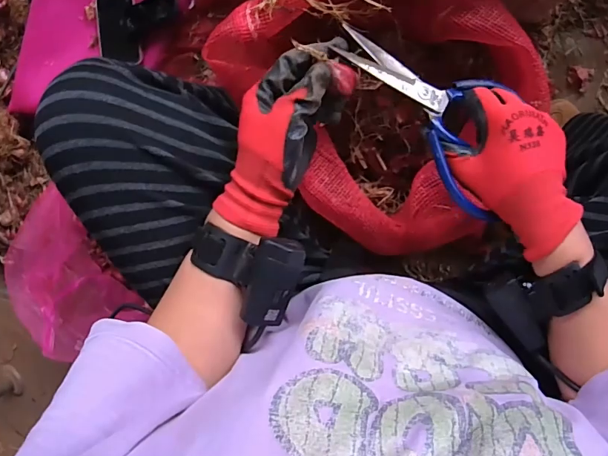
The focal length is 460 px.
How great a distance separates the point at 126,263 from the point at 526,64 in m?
0.429

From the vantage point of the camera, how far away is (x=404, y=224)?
499 millimetres

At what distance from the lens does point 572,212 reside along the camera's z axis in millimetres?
309

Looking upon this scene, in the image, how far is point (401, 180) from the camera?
1.932 feet

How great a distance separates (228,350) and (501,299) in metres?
0.228

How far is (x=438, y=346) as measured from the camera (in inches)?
12.55

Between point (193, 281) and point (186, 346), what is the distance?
2.10 inches

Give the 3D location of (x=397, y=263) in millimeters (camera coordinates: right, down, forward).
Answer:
(160, 61, 766)

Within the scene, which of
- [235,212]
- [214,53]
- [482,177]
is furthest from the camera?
[214,53]

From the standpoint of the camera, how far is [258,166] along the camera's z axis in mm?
349

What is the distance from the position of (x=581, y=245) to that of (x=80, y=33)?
2.925 ft

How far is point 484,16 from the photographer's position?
388 millimetres

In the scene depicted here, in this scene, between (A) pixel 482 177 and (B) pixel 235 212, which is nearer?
(A) pixel 482 177

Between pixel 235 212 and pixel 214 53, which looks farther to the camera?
pixel 214 53

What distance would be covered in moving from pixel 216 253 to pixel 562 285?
27.2 centimetres

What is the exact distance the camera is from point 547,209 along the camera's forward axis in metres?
0.304

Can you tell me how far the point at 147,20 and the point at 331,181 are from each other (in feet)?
1.624

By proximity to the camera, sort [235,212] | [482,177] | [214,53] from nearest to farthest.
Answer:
[482,177] → [235,212] → [214,53]

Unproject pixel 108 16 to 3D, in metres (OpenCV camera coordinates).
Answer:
(-0.367, -0.392, 0.730)

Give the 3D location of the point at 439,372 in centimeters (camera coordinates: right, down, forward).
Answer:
(9.4, 10.2, 29.7)

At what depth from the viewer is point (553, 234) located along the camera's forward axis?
306 mm

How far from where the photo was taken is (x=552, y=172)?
0.314m
